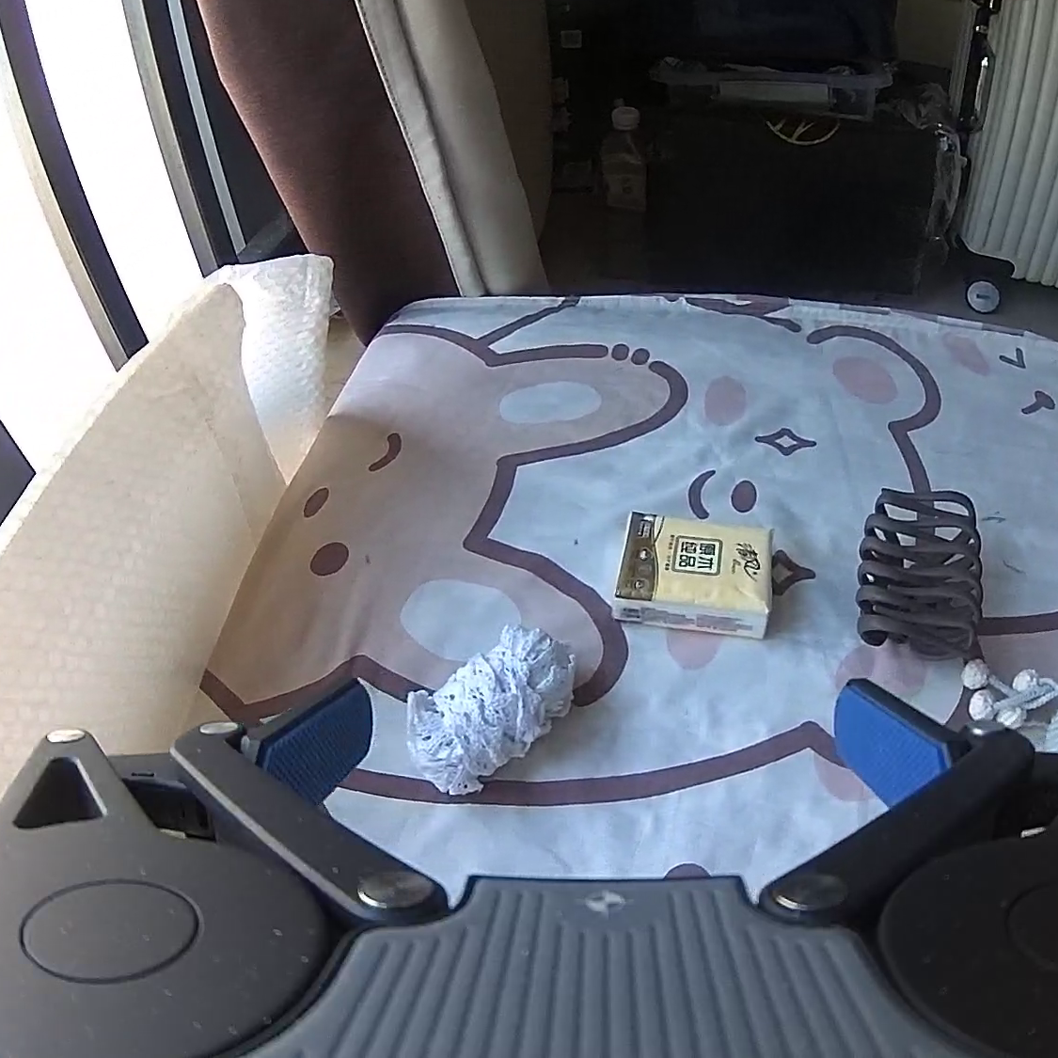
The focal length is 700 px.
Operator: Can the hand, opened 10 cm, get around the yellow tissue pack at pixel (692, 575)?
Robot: yes
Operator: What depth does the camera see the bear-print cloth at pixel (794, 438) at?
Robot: approximately 42.6 cm
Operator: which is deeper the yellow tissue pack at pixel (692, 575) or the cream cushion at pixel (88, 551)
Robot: the yellow tissue pack
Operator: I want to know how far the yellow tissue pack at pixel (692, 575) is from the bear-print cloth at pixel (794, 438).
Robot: approximately 14.5 cm
